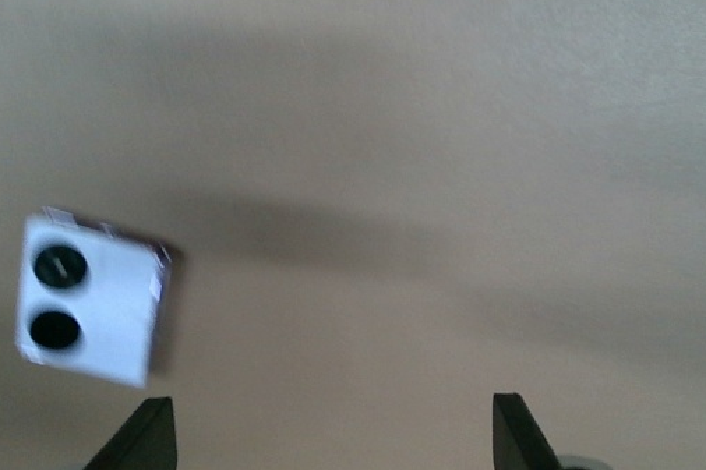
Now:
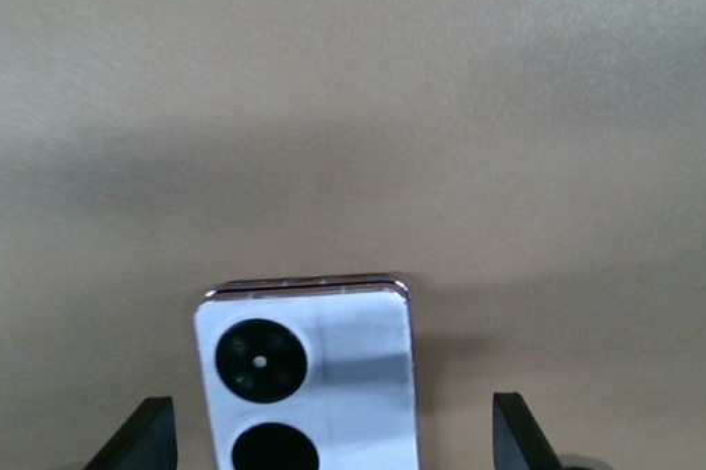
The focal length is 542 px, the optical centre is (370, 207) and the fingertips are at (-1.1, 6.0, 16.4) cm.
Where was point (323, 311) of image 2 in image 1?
[107, 255]
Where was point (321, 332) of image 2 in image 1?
[103, 267]
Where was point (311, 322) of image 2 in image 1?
[99, 259]
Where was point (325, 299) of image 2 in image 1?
[109, 246]
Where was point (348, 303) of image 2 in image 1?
[123, 254]
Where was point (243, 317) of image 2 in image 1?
[60, 240]
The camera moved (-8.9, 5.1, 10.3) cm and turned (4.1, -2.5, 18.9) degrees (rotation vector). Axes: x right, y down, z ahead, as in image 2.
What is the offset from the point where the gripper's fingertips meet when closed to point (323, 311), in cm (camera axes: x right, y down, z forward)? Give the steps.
In image 1: (107, 255)
Lens distortion: small
With the camera's turn undone = (107, 255) rotated by (-4.1, 2.5, -18.9) degrees = (167, 371)
Shift in x = 167 - 323 = -156 px
Pixels from centre = 167 - 370 = -203 px
Depth = (focal length * move right - pixels from centre * move ahead) / shift = (542 * (-8.9) - (-203) * 10.3) / (-156) = (-4823.8 - (-2090.9)) / (-156) = -2732.9 / (-156) = 17.5 cm
Right of the camera = (x - centre x) * depth / focal length = (323 - 370) * 17.5 / 542 = -1.5 cm
Down from the camera = (y - centre y) * depth / focal length = (311 - 207) * 17.5 / 542 = 3.4 cm
Offset = (right, down, depth) - fingertips = (-1.5, 3.4, 17.5) - (-1.1, 6.0, 16.4) = (-0.4, -2.6, 1.1) cm
Would closing now pinch that exact spot? no
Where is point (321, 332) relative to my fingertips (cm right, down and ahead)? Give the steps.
In image 1: (103, 267)
Lens distortion: small
With the camera's turn undone = (103, 267) rotated by (-4.1, 2.5, -18.9) degrees = (167, 384)
Shift in x = 167 - 321 = -154 px
Pixels from centre = 167 - 370 = -203 px
Depth = (focal length * move right - pixels from centre * move ahead) / shift = (542 * (-8.9) - (-203) * 10.3) / (-154) = (-4823.8 - (-2090.9)) / (-154) = -2732.9 / (-154) = 17.7 cm
Right of the camera = (x - centre x) * depth / focal length = (321 - 370) * 17.7 / 542 = -1.6 cm
Down from the camera = (y - centre y) * depth / focal length = (332 - 207) * 17.7 / 542 = 4.1 cm
Offset = (right, down, depth) - fingertips = (-1.6, 4.1, 17.7) - (-1.1, 6.0, 16.4) = (-0.5, -1.9, 1.3) cm
Would closing now pinch that exact spot? no
